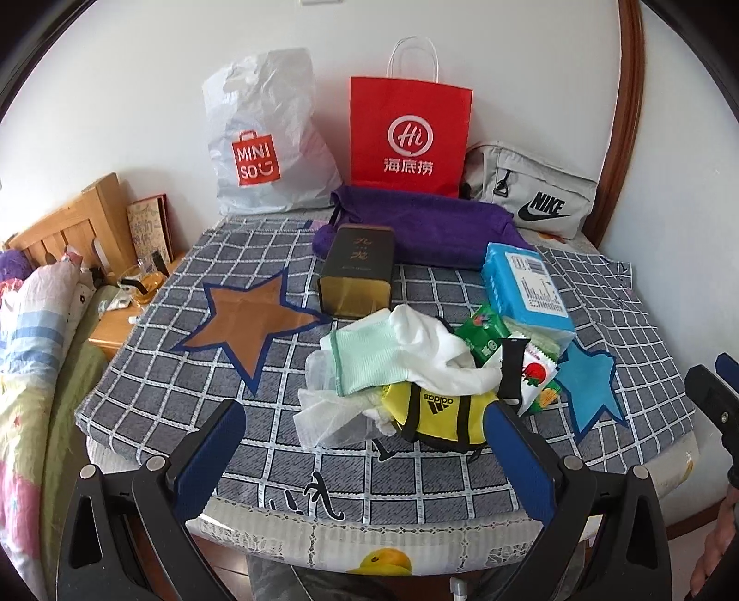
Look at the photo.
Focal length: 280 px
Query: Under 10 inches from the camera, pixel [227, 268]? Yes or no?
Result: no
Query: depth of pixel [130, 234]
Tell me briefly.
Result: Pixel [130, 234] sits about 25.0 inches away.
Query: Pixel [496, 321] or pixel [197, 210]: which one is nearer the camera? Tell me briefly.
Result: Pixel [496, 321], by the look of it.
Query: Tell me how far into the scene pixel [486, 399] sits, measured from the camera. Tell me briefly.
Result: Depth: 9.1 inches.
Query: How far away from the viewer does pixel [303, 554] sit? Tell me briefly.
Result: Pixel [303, 554] sits about 6.4 inches away.
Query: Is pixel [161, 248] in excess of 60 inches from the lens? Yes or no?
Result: no
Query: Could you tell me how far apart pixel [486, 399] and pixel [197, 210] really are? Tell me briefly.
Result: About 32.6 inches, straight-line.
